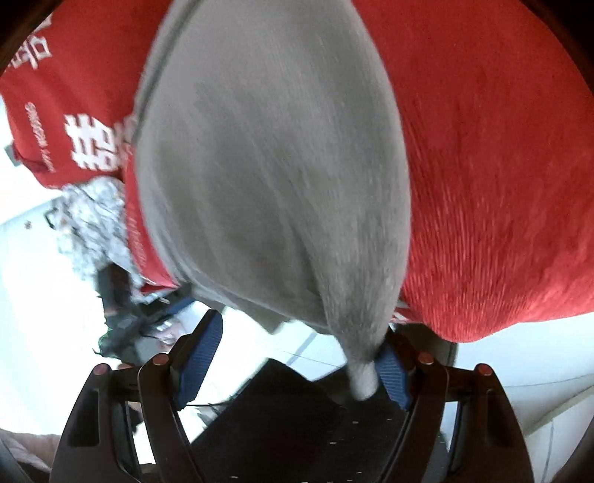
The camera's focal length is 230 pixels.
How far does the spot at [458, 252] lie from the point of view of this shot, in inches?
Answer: Along the camera's viewing axis, the spot at [458, 252] is 2.8 inches out.
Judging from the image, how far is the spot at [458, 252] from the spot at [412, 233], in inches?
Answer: The direct distance between the spot at [458, 252] and the spot at [412, 233] works out to 0.8 inches.
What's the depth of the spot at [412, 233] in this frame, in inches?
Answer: The distance between the camera and the spot at [412, 233] comes out to 3.2 inches.
